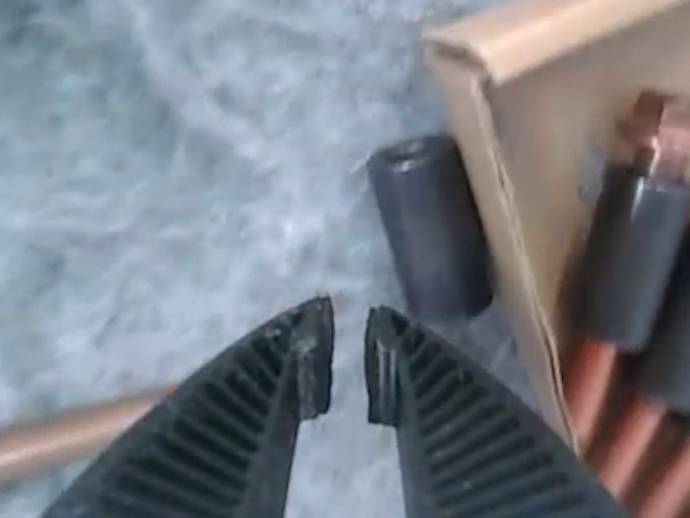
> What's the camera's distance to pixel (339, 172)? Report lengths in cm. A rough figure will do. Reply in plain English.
Looks like 14 centimeters.
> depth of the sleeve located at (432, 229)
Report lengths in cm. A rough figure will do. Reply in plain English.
It's about 14 centimeters away.
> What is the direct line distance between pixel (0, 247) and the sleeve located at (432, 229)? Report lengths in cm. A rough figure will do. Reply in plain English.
Somewhere around 8 centimeters.
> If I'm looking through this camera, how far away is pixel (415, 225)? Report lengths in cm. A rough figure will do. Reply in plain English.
It's about 14 centimeters away.
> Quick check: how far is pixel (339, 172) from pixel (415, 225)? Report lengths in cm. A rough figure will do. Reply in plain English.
2 centimeters or so.
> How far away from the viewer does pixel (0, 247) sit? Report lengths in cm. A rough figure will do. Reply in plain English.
14 centimeters.
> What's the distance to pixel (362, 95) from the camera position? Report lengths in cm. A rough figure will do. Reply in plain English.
That's 14 centimeters.
